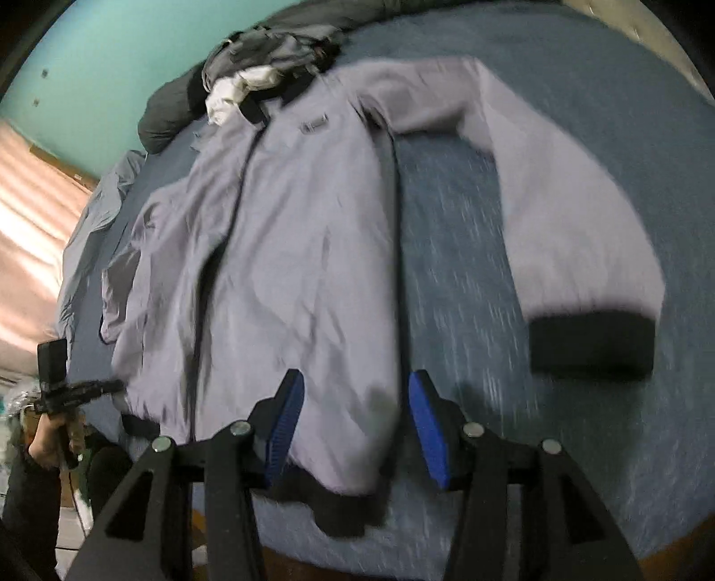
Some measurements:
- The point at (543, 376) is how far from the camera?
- 13.6 cm.
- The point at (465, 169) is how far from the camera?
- 21.5 cm.
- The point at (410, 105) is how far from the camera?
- 25.0 cm.
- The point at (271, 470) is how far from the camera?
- 6.6 cm.
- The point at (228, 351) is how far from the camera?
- 24.3 cm.
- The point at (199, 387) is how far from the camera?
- 24.6 cm.
